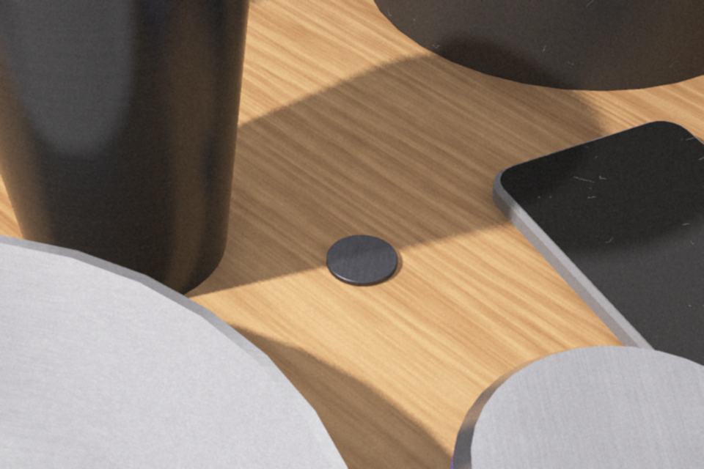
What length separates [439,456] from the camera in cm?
35.5

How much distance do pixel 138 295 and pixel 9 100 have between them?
5.9 centimetres

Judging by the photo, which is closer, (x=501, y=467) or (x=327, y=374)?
(x=501, y=467)

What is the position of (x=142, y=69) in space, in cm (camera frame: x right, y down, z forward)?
(-5.1, -4.1, 33.0)

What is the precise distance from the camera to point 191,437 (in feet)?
1.09

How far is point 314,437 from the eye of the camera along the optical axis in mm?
301

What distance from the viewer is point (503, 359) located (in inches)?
15.03

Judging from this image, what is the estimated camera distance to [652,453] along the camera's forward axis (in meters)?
0.31

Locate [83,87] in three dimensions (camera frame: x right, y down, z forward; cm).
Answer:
(-6.6, -3.6, 33.0)

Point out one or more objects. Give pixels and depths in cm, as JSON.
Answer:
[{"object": "coin", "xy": [361, 260], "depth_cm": 40.9}]

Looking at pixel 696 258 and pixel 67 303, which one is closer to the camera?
pixel 67 303

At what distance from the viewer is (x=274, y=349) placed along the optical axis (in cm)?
38.3

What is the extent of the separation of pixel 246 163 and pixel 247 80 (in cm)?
4.8

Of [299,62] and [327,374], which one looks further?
[299,62]

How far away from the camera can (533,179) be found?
0.43 meters

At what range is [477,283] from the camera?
40.5 cm

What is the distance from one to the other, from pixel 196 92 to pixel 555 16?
0.544 ft

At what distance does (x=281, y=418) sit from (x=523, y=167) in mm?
158
